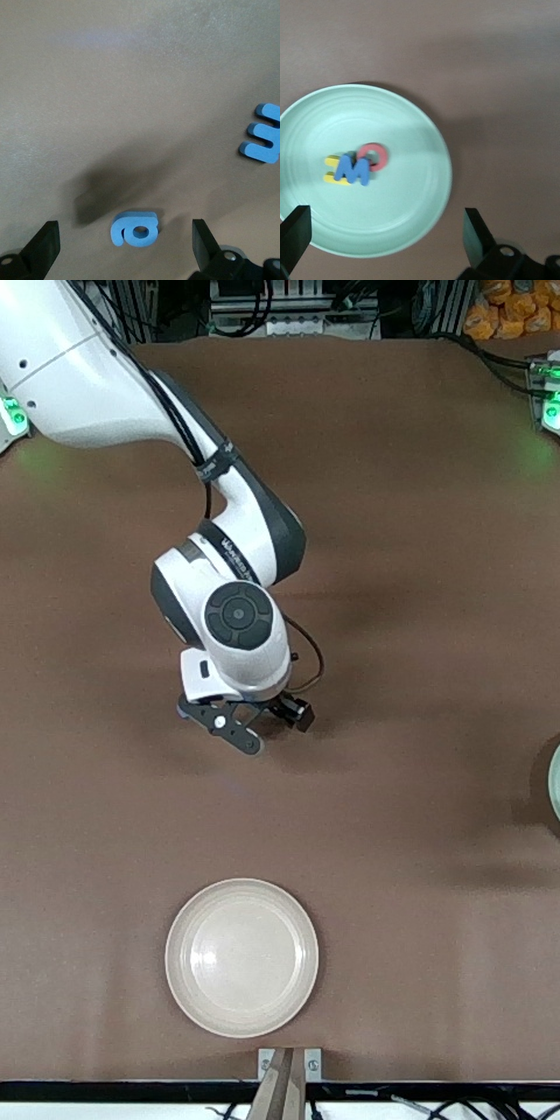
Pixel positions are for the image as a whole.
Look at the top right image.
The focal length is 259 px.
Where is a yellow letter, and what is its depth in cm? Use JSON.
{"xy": [330, 178], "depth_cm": 28.9}
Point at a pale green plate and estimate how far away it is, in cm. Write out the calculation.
Location: (408, 213)
Opposite edges: (285, 110), (430, 230)
Apparent size = sqrt((430 - 285)**2 + (230 - 110)**2) = 188 px
Actual size ~ 19.9 cm
Depth = focal length * actual size / apparent size = 259 * 19.9 / 188 = 27.4 cm
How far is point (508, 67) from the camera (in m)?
0.271
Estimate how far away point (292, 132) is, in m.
0.276
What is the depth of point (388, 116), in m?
0.276
